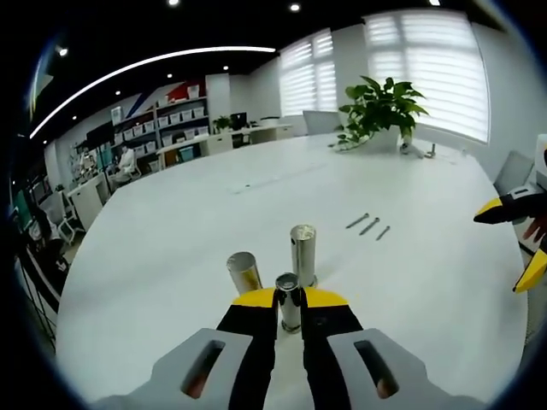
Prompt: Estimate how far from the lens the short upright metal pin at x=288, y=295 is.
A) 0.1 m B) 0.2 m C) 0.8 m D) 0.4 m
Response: A

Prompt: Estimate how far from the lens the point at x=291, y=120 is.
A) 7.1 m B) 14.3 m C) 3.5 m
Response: C

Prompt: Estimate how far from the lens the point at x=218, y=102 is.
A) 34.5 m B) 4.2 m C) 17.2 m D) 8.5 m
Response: B

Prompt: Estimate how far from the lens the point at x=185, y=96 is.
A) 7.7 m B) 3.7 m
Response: B

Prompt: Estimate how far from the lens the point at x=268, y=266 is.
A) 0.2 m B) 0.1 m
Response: A

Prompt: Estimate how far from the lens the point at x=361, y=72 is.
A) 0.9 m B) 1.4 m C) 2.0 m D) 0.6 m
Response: C

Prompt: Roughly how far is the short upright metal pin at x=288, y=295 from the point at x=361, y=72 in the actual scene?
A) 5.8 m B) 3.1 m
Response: B

